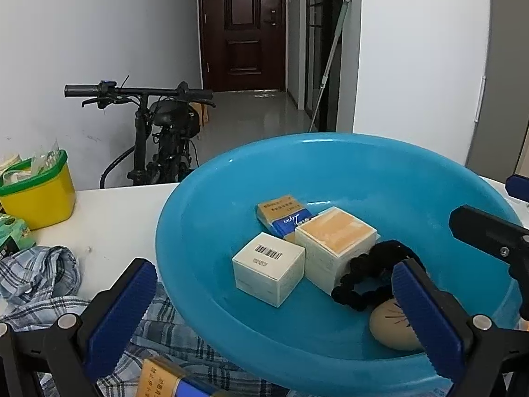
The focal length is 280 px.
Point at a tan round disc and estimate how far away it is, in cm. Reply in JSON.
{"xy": [391, 326], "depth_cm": 19.4}
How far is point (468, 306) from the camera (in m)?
0.19
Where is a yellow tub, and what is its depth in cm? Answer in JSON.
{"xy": [37, 190], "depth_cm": 30.8}
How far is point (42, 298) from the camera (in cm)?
19.3
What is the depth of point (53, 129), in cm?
74.9
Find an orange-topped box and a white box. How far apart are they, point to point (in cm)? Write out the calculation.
Orange-topped box: pixel (335, 236), depth ≈ 25.7 cm
White box: pixel (268, 274), depth ≈ 23.9 cm
Difference across the image ≈ 6.9 cm
Depth difference = 25.7 - 23.9 = 1.8 cm
Distance = √(difference across the image² + depth difference²) = √(6.9² + 1.8²) = 7.1 cm
